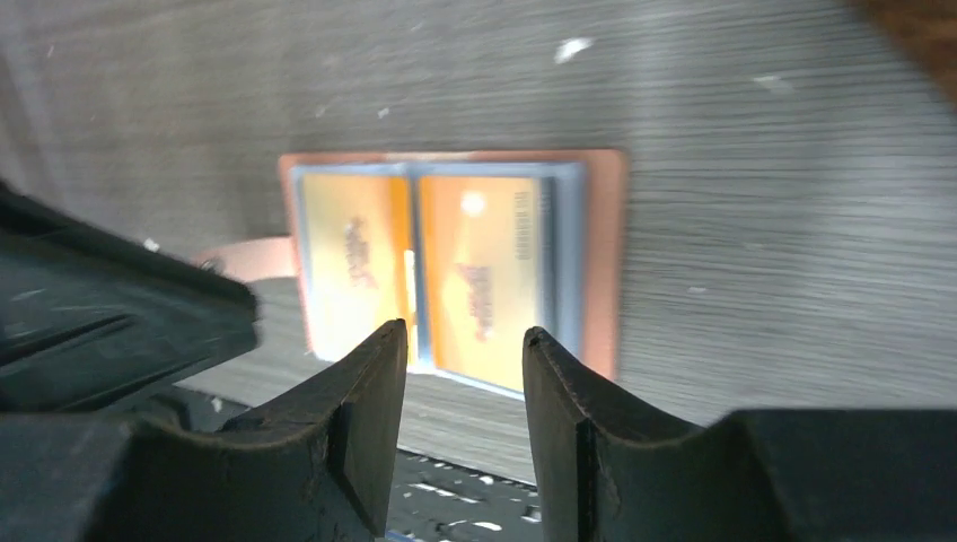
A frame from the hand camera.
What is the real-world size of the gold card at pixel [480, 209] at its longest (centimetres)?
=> 8.5 centimeters
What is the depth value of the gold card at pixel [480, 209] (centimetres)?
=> 18.5 centimeters
